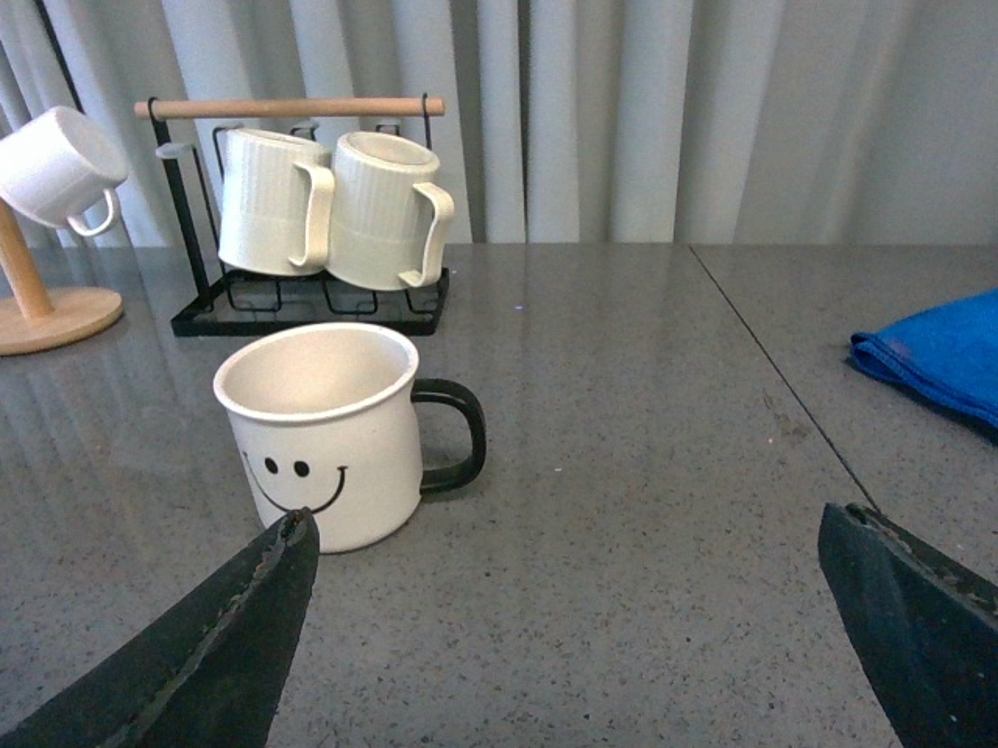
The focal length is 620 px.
### Can you tell me the distance from the gripper's fingers to the cup at pixel x=317, y=398?
The separation between the fingertips and the cup at pixel x=317, y=398 measures 27 centimeters.

### how far do I still have to push forward to be even with the small white mug at pixel x=390, y=225
Moving straight along its axis, the tool tip reaches the level of the small white mug at pixel x=390, y=225 after 38 centimeters.

### how far sideways is the small white mug at pixel x=390, y=225 from the tool tip
Measured sideways from the fingers, the position of the small white mug at pixel x=390, y=225 is 9 centimeters left.

